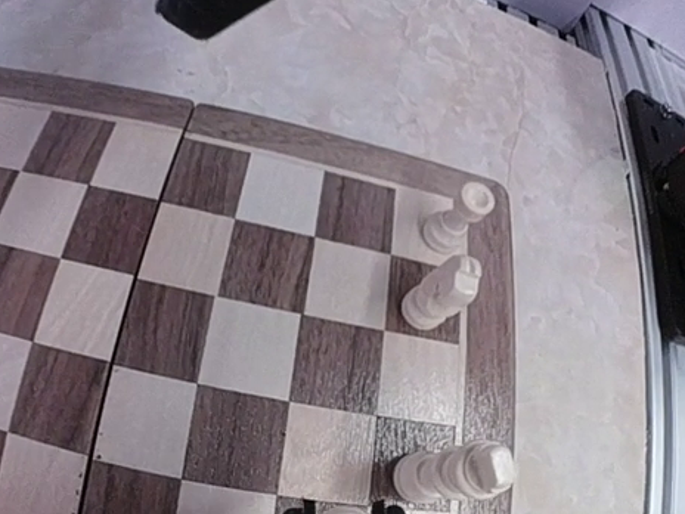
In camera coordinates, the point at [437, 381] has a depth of 18 centimetres.
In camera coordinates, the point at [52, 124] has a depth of 18 centimetres.
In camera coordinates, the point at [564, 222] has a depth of 27 centimetres.
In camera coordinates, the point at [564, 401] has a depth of 22 centimetres.
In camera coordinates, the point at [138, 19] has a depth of 25 centimetres.
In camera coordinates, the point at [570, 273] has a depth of 25 centimetres.
